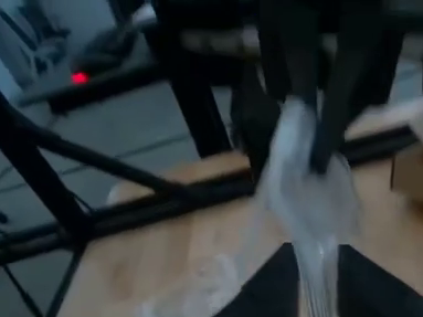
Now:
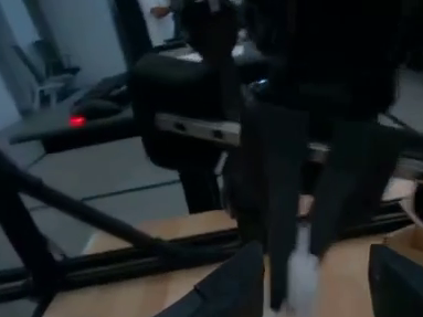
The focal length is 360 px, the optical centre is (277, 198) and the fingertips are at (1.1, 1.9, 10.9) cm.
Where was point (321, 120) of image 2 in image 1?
[331, 14]
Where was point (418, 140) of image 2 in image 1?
[422, 21]
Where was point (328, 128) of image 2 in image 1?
[336, 22]
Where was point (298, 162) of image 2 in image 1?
[313, 52]
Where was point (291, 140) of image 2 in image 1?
[305, 32]
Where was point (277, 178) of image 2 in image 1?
[297, 68]
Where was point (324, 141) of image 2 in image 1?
[333, 32]
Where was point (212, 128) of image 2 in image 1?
[234, 39]
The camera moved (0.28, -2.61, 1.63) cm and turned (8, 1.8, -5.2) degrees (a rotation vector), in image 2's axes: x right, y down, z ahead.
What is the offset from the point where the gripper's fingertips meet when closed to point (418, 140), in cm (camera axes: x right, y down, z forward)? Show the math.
Same point in image 1: (422, 21)
Lens distortion: small
Without the rotation = (422, 21) rotated by (-8, -1.8, 5.2) degrees = (414, 94)
Parallax in y = 94 - 140 = -46 px
Pixels from centre = 94 - 198 = -104 px
Depth = (focal length * move down - pixels from centre * move ahead) / parallax = (360 * (-2.61) - (-104) * 1.63) / (-46) = (-939.6 - (-169.52)) / (-46) = -770.08 / (-46) = 16.7 cm
Right of the camera = (x - centre x) * depth / focal length = (418 - 277) * 16.7 / 360 = 6.5 cm
Down from the camera = (y - centre y) * depth / focal length = (140 - 198) * 16.7 / 360 = -2.7 cm
Offset = (right, down, depth) - fingertips = (6.5, -2.7, 16.7) - (1.1, 1.9, 10.9) = (5.4, -4.6, 5.8) cm
Between the fingers? no
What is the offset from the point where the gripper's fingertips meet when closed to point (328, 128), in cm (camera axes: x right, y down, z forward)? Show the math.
Same point in image 1: (336, 22)
Lens distortion: small
Without the rotation = (336, 22) rotated by (-8, -1.8, 5.2) degrees = (334, 86)
Parallax in y = 86 - 128 = -42 px
Pixels from centre = 86 - 198 = -112 px
Depth = (focal length * move down - pixels from centre * move ahead) / parallax = (360 * (-2.61) - (-112) * 1.63) / (-42) = (-939.6 - (-182.56)) / (-42) = -757.04 / (-42) = 18.0 cm
Right of the camera = (x - centre x) * depth / focal length = (328 - 277) * 18.0 / 360 = 2.5 cm
Down from the camera = (y - centre y) * depth / focal length = (128 - 198) * 18.0 / 360 = -3.5 cm
Offset = (right, down, depth) - fingertips = (2.5, -3.5, 18.0) - (1.1, 1.9, 10.9) = (1.4, -5.4, 7.1) cm
Between the fingers? no
